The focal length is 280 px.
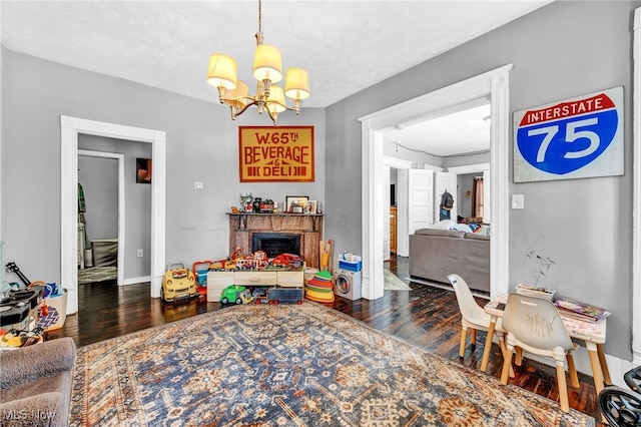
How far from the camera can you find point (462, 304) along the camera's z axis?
87.4 inches

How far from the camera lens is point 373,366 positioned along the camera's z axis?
201 cm

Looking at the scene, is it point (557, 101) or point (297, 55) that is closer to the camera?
point (557, 101)

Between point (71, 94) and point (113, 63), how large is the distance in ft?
1.94

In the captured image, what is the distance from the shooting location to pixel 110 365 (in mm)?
2002

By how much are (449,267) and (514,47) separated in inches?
113

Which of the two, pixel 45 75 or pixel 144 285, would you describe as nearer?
pixel 45 75

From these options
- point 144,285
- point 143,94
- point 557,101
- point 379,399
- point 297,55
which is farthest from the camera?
point 144,285

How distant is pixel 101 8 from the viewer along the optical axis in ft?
6.98

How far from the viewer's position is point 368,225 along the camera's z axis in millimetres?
3574

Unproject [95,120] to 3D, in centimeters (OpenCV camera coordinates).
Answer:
(-255, -105, 314)

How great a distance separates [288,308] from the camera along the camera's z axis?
3.18m

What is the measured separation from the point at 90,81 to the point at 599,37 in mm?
4632

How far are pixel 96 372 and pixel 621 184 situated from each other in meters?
3.72

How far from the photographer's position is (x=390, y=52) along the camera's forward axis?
2.71 m

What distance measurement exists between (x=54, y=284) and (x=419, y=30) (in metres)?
4.22

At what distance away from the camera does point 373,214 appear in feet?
11.7

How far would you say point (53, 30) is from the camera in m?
2.39

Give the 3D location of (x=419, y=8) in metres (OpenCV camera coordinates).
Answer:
(0.75, -1.56, 2.11)

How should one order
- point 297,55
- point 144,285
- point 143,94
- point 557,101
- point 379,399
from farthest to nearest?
point 144,285 > point 143,94 > point 297,55 > point 557,101 > point 379,399

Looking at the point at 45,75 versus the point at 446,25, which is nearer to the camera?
the point at 446,25

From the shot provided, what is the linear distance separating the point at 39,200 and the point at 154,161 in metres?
1.18

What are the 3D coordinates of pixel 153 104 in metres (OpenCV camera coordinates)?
(-2.13, -1.39, 3.54)
